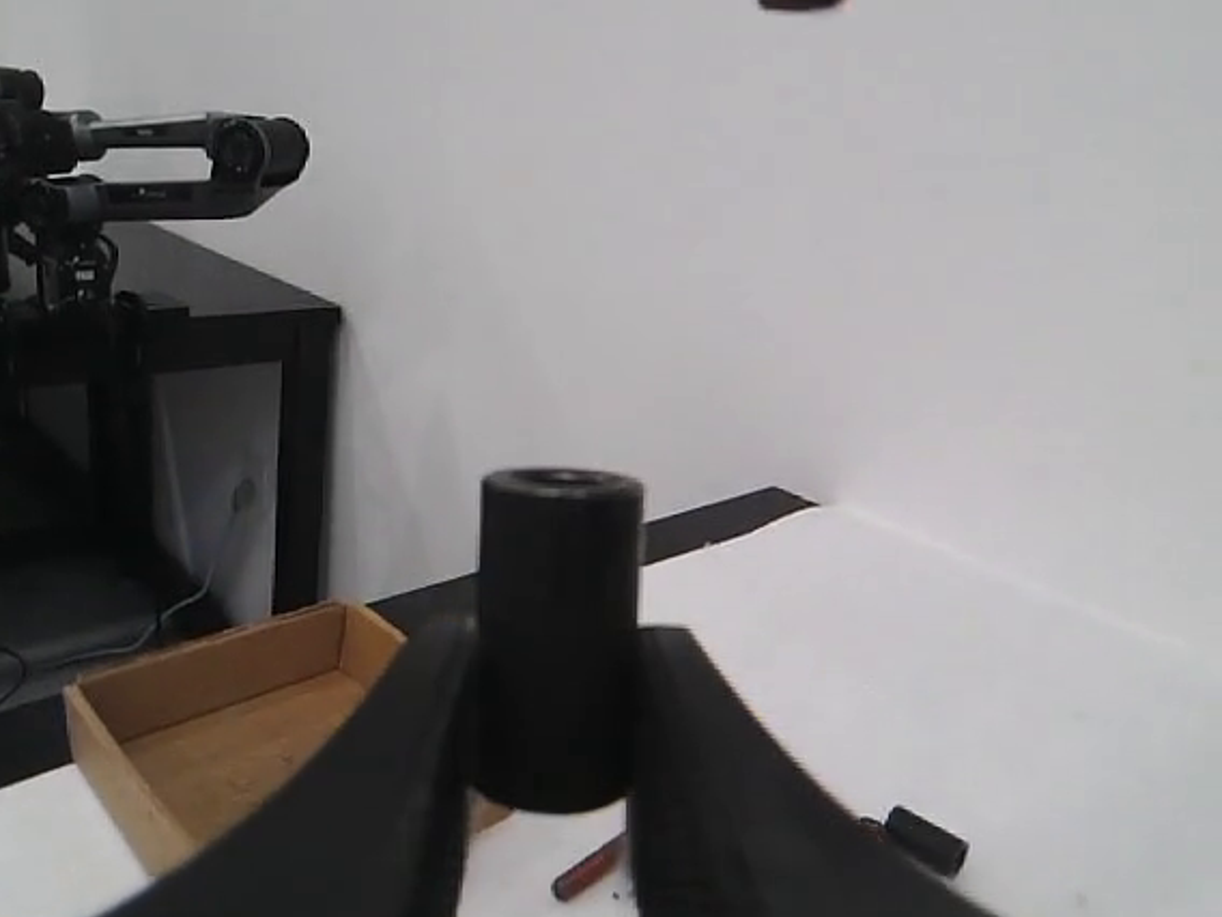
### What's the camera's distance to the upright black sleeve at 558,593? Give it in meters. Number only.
0.107

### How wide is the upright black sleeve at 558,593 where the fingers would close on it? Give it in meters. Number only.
0.017

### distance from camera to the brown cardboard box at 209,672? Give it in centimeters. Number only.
54.2

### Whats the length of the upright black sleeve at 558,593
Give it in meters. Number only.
0.035

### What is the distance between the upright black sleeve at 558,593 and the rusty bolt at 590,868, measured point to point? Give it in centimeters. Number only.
39.1

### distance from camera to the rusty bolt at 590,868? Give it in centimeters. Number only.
45.7

